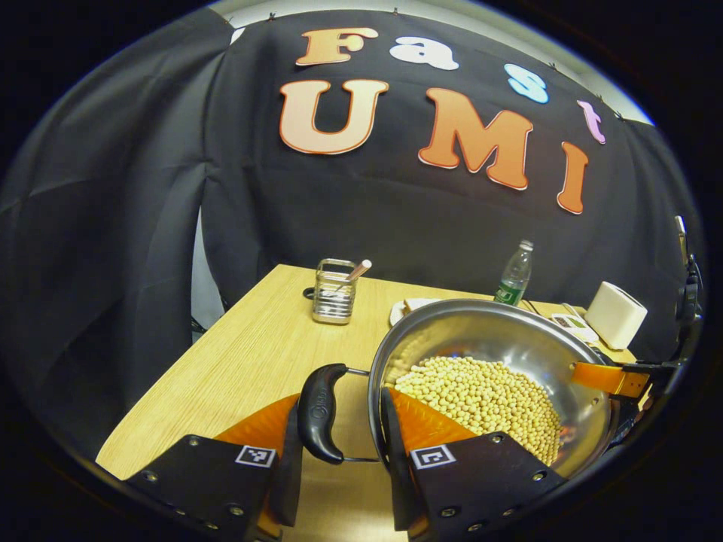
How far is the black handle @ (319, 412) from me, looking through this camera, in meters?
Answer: 0.096 m
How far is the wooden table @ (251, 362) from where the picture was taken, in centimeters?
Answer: 28.0 cm
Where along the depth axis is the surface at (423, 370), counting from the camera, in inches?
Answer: 8.3 in
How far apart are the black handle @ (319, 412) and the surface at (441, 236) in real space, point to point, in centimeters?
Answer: 66.2 cm
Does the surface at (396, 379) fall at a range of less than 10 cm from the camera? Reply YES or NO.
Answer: NO
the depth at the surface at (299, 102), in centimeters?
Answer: 53.8 cm
